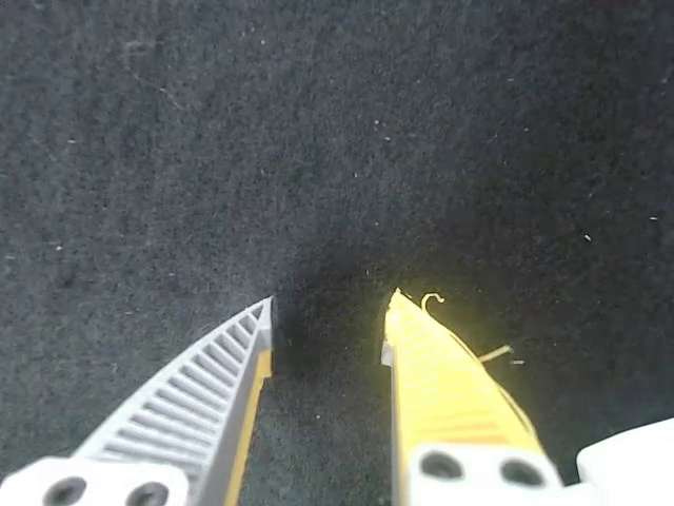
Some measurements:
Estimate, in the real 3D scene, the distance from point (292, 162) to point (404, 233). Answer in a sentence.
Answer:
distance from point (292, 162) to point (404, 233) is roughly 3.6 centimeters
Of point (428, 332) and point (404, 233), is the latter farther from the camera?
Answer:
yes
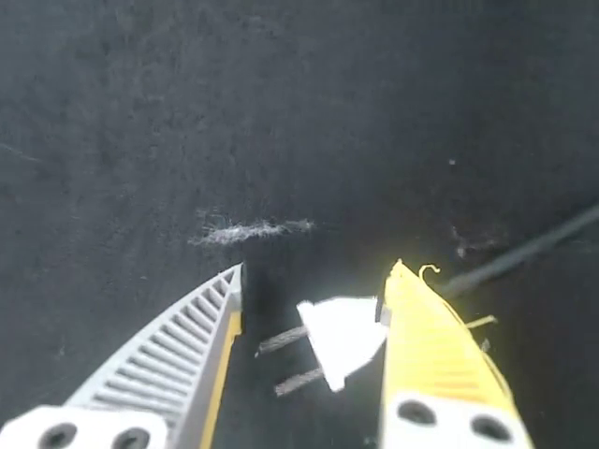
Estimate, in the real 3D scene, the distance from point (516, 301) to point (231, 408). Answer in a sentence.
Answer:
distance from point (516, 301) to point (231, 408) is roughly 9.1 centimeters
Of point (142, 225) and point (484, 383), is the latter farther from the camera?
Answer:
no
